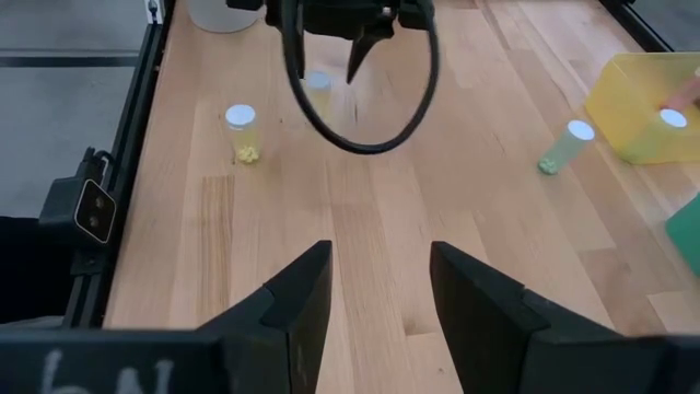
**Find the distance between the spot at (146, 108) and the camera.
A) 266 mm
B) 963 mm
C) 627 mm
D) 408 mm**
D) 408 mm

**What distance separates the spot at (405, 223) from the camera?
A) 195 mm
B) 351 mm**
B) 351 mm

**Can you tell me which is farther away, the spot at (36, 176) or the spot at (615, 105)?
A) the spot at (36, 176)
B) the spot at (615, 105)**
A) the spot at (36, 176)

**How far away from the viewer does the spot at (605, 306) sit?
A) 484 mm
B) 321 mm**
B) 321 mm

